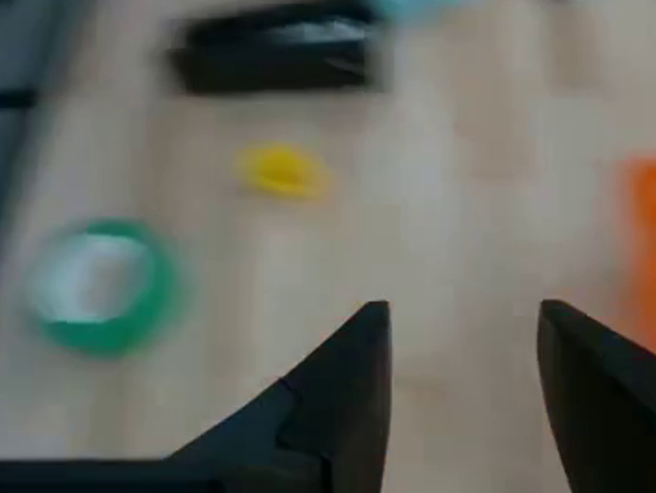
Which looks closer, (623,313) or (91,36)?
(623,313)

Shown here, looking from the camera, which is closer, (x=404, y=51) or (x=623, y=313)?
(x=623, y=313)

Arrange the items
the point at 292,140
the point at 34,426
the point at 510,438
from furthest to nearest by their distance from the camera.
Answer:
the point at 292,140 → the point at 34,426 → the point at 510,438

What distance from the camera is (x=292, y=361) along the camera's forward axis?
0.267 m

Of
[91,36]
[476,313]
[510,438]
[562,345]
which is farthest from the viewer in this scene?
[91,36]

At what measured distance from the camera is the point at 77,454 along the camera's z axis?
0.910ft

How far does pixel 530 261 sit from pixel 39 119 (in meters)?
0.296

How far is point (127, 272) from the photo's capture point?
0.305 metres

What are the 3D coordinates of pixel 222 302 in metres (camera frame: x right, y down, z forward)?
(-0.047, 0.026, 0.290)

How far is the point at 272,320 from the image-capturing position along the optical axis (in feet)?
0.912

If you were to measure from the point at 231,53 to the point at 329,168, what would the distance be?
0.081m

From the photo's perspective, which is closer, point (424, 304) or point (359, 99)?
point (424, 304)

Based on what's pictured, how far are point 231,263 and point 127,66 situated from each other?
16.2 centimetres

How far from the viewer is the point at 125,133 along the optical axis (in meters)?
0.357

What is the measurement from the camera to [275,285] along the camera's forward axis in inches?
11.26

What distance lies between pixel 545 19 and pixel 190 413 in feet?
0.872

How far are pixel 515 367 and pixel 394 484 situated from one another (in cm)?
6.6

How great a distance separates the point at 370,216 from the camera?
0.288 metres

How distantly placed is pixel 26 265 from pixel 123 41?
0.497 feet

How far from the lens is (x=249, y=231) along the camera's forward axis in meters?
0.304

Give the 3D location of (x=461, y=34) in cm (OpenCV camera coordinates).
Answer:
(7.4, -11.7, 32.5)

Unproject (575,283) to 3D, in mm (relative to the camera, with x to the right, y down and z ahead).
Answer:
(105, 16, 245)

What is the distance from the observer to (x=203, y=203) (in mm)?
319
